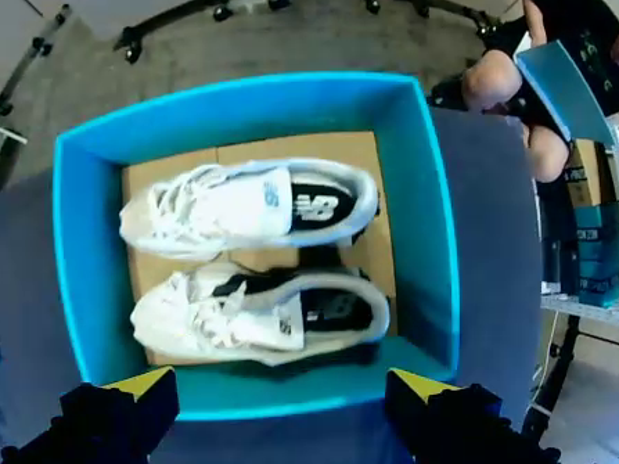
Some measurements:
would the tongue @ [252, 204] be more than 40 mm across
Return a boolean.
True
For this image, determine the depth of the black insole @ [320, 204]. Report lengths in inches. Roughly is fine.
11 in
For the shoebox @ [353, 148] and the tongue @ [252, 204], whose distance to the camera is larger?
The shoebox
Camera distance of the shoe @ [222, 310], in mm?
276 mm
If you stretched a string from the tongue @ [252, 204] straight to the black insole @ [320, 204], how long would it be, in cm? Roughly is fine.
7 cm
